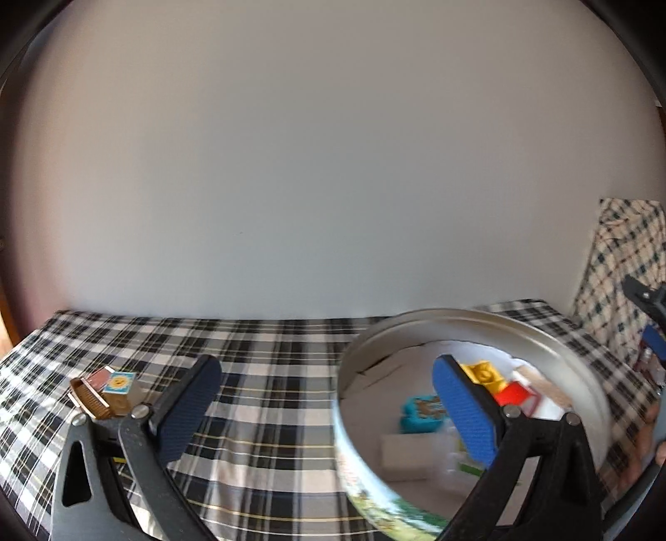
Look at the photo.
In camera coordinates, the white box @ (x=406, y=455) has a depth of 141 mm.
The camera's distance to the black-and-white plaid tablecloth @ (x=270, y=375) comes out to 267 mm.
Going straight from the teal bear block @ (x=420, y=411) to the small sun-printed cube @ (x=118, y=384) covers 280 mm.
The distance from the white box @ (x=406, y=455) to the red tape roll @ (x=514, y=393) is 100 mm.
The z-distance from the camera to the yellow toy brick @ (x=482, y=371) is 197 mm.
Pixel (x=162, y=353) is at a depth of 283 mm.
